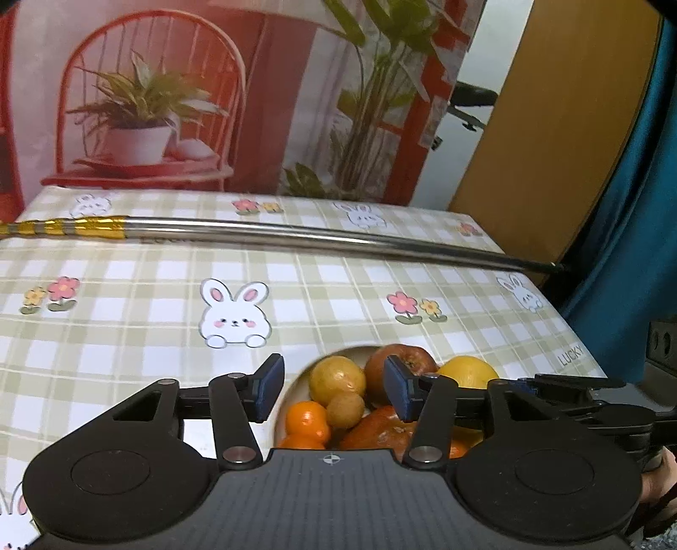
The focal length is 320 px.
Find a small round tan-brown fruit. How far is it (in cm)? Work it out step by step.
Position in the image: (344, 409)
Edges: (326, 414), (365, 408)
Size in the image = √((365 − 326)² + (414 − 408)²) = 39 px
Actual size ≈ 2.7 cm
Depth = focal length × actual size ÷ size in the image = 320 × 2.7 ÷ 39 = 22.2 cm
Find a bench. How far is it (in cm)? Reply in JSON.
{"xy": [127, 304], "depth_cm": 26.9}
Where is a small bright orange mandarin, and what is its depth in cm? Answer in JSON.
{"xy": [307, 420], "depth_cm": 20.1}
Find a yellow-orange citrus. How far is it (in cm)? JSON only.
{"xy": [336, 379], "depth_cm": 22.5}
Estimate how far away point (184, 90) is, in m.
0.48
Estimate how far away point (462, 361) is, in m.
0.20
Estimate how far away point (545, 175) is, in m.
0.55
